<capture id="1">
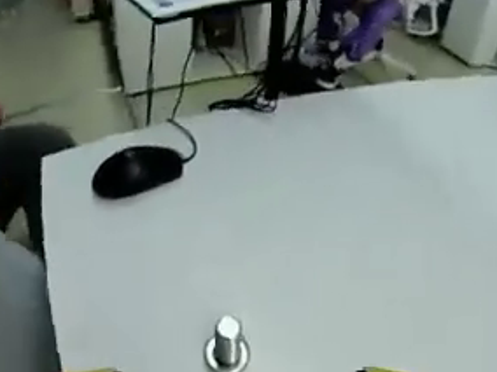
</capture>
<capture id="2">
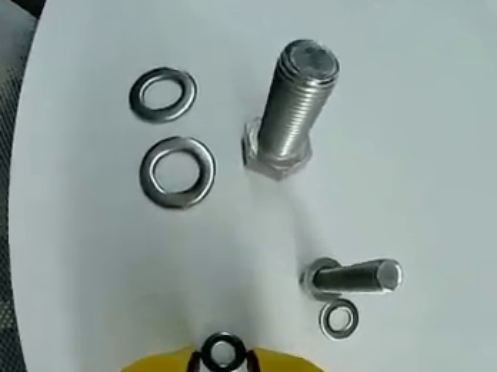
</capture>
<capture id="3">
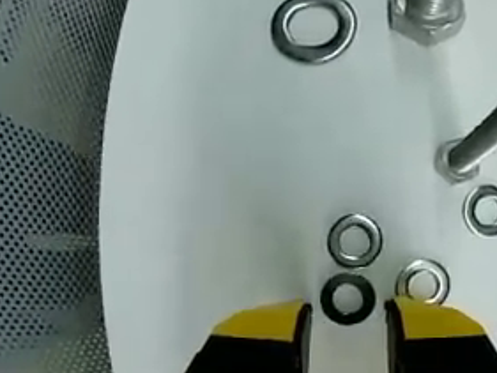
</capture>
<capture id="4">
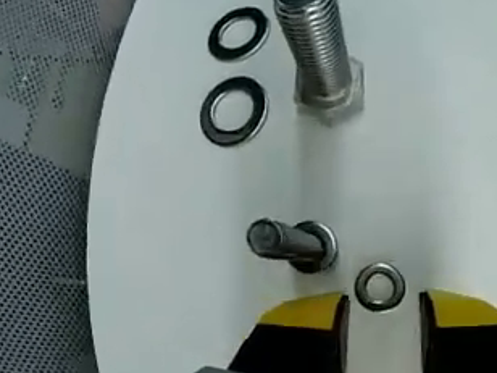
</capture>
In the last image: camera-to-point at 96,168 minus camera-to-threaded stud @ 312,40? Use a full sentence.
The point at 96,168 is more remote from the camera than the threaded stud @ 312,40 by 96mm.
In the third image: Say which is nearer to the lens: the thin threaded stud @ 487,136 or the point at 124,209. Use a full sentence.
Between the thin threaded stud @ 487,136 and the point at 124,209, the lens is nearest to the thin threaded stud @ 487,136.
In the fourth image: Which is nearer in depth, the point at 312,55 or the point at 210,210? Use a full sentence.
Between the point at 312,55 and the point at 210,210, the one that comes first in depth is the point at 312,55.
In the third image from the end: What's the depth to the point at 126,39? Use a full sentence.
The point at 126,39 sits 165mm from the camera.
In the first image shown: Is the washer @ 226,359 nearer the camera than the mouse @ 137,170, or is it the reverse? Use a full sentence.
Between the mouse @ 137,170 and the washer @ 226,359, the nearer to the camera turns out to be the washer.
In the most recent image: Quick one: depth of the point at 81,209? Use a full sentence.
In camera coordinates, the point at 81,209 has a depth of 216mm.
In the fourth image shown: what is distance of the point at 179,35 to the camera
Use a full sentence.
The point at 179,35 lies at roughly 191mm from the camera.
